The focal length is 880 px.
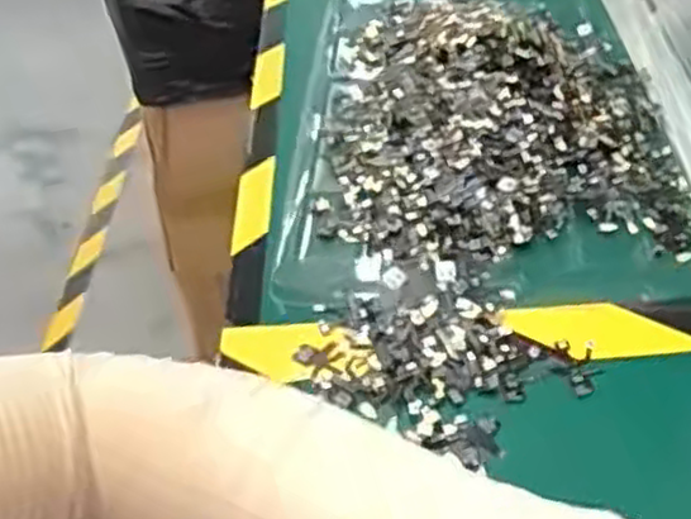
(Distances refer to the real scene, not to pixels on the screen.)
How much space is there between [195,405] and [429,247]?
245 mm

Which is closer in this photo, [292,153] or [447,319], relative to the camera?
[447,319]

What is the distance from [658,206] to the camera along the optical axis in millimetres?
550

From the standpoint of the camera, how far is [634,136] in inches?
23.53

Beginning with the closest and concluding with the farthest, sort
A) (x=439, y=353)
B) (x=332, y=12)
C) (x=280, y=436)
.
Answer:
(x=280, y=436), (x=439, y=353), (x=332, y=12)

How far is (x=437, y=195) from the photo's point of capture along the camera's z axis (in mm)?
556

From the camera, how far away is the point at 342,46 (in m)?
0.715

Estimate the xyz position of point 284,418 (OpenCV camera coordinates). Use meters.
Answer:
(-0.019, 0.052, 0.304)

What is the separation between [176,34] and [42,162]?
3.219 ft

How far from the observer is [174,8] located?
1053 millimetres

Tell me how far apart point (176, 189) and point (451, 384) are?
0.802 m

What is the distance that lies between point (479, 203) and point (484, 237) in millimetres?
29

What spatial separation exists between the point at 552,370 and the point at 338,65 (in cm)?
33.5

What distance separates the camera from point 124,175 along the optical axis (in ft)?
6.160

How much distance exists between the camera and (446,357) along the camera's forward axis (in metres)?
0.475

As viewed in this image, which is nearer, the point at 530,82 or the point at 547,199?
the point at 547,199

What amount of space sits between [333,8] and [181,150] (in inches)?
17.79

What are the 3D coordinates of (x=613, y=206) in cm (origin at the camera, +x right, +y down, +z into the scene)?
(17.1, -3.3, 55.0)

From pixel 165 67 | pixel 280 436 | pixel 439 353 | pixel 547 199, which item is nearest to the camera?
pixel 280 436

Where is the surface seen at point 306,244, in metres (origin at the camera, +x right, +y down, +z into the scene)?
(-0.022, -0.009, 0.536)

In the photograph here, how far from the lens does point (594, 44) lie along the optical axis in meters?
0.697

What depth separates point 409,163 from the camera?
1.915 feet

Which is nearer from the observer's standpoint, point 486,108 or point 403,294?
point 403,294
